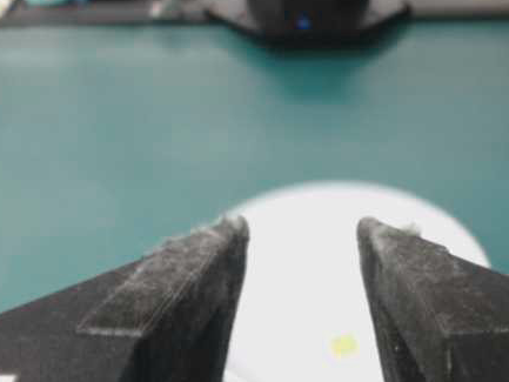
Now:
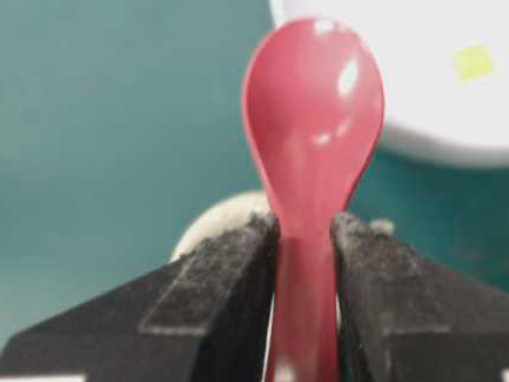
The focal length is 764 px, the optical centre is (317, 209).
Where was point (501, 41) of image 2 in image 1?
[365, 324]
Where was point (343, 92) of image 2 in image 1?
hidden
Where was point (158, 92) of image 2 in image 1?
hidden
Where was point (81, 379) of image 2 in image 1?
on the gripper
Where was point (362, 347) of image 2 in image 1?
on the gripper
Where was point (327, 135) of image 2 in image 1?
out of view
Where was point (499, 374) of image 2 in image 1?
on the gripper
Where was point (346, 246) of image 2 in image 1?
on the gripper
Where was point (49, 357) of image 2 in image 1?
on the gripper
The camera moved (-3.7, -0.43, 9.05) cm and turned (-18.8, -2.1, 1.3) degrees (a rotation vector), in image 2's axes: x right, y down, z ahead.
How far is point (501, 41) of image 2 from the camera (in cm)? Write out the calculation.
Same point in image 1: (365, 324)
Lens distortion: small
Without the rotation = (365, 324) rotated by (18.8, 2.1, -1.3) degrees = (393, 69)
Shift in x = 393 - 501 = -108 px
Pixels from centre = 393 - 317 = 76 px
Depth = (focal length * move right - pixels from centre * move ahead) / shift = (764 * (-3.7) - 76 * 9.05) / (-108) = (-2826.8 - 687.8) / (-108) = -3514.6 / (-108) = 32.5 cm
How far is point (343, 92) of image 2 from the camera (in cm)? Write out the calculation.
Same point in image 1: hidden, so can't triangulate
Estimated depth: about 19.3 cm
